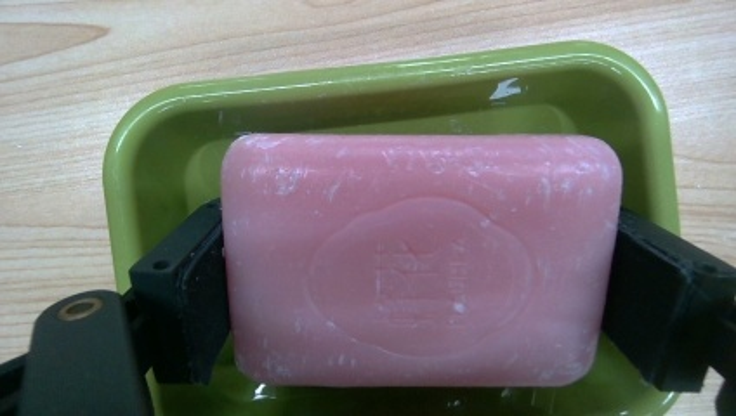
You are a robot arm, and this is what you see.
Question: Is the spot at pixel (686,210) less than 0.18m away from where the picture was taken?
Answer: Yes.

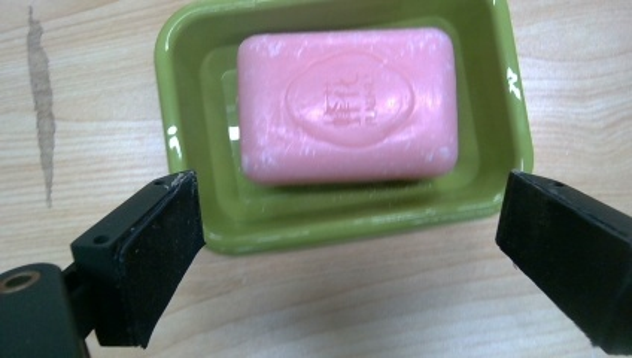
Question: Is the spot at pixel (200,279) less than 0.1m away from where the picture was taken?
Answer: No.

